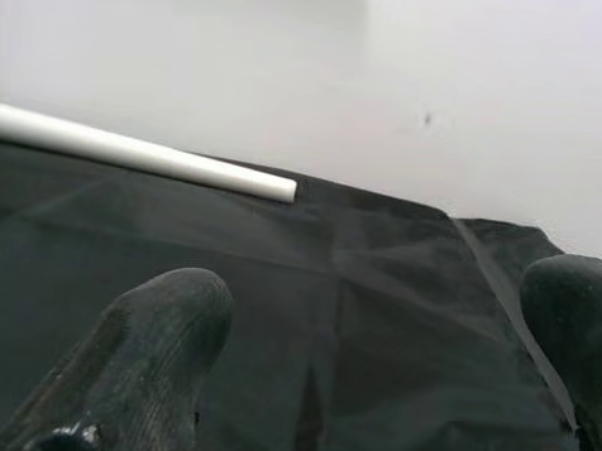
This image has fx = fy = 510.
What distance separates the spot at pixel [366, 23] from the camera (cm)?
56.5 cm
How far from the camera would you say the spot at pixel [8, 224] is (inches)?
14.8 in
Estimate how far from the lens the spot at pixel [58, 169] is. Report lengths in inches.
20.3 in
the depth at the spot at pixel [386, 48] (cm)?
57.4 cm
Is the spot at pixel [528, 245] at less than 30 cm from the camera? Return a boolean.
False
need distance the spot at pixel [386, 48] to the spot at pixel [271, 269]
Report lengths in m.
0.316 m
